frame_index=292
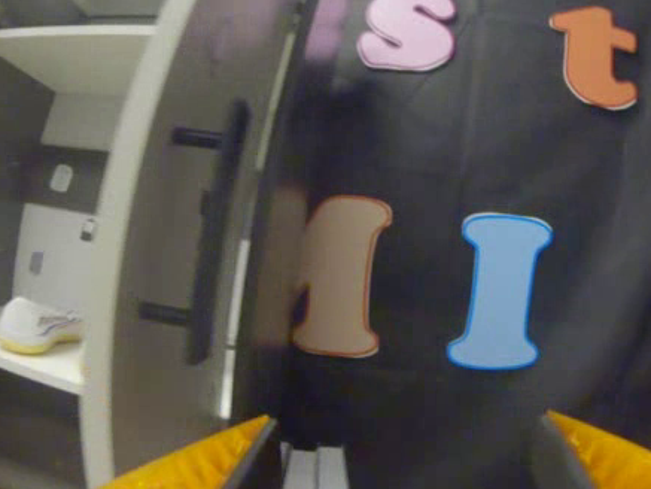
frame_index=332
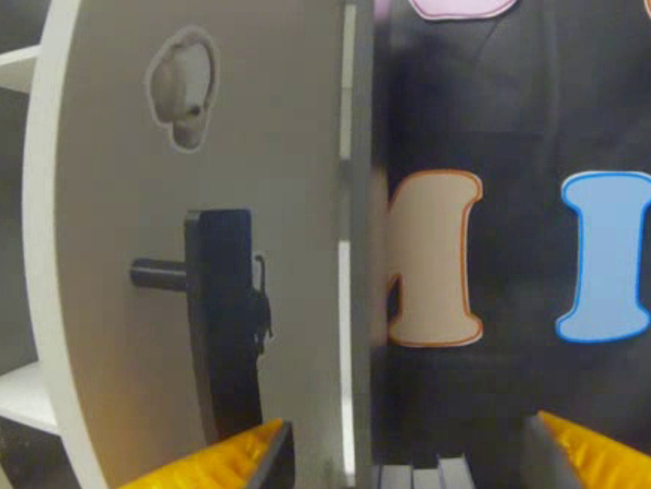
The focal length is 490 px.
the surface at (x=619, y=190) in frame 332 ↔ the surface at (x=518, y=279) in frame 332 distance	0.23m.
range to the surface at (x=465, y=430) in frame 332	0.75m.
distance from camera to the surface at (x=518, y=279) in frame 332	0.70m.
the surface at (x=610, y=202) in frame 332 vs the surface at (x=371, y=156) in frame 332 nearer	The surface at (x=371, y=156) in frame 332.
